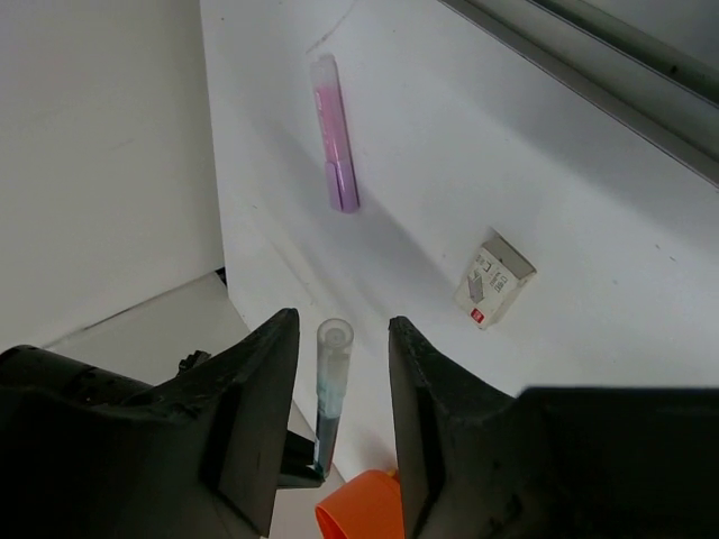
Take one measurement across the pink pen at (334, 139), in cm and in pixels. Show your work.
True size ≈ 11.9 cm
Edge pixels: (321, 57), (346, 212)
Size in the image = √((346 − 321)² + (212 − 57)²) = 157 px
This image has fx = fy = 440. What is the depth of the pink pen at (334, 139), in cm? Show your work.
Depth = focal length × true size ÷ size in the image = 440 × 11.9 ÷ 157 = 33.4 cm
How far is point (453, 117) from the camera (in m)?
0.253
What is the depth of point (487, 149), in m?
0.242
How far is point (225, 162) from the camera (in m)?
0.601
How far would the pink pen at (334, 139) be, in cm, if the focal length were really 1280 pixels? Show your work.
Depth = focal length × true size ÷ size in the image = 1280 × 11.9 ÷ 157 = 97.0 cm
